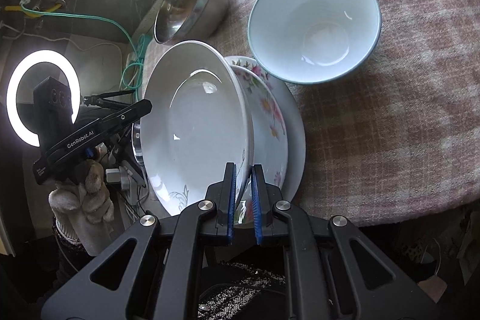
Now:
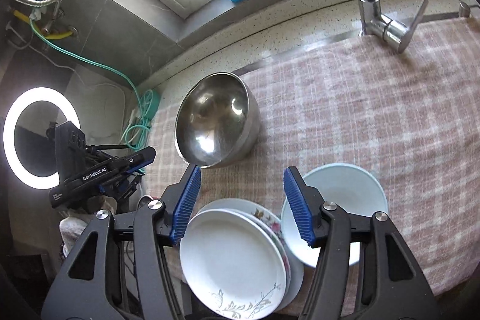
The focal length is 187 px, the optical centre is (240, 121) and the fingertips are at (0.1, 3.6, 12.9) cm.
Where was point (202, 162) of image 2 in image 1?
[177, 40]
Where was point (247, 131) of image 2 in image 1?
out of view
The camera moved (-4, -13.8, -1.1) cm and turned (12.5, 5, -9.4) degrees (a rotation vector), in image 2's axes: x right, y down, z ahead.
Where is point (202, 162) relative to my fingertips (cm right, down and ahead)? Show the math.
In image 1: (177, 40)
Lens distortion: too large to triangulate
Estimated depth ≈ 26.6 cm
Right of the camera ≈ -5.6 cm
Down from the camera ≈ 5.9 cm
Offset = (right, down, depth) − fingertips = (-5.6, 5.9, 26.6) − (0.1, 3.6, 12.9) = (-5.7, 2.3, 13.7) cm
Is that point where the fingertips would close? no
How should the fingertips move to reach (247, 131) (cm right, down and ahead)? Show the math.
In image 1: out of view, so can't triangulate
Estimated depth ≈ 22.7 cm
Right of the camera = (x − centre x) × depth ÷ focal length = (247 − 240) × 22.7 ÷ 187 = 0.8 cm
Down from the camera = (y − centre y) × depth ÷ focal length = (131 − 121) × 22.7 ÷ 187 = 1.2 cm
Offset = (right, down, depth) − fingertips = (0.8, 1.2, 22.7) − (0.1, 3.6, 12.9) = (0.7, -2.4, 9.8) cm
Is that point where the fingertips would close? no
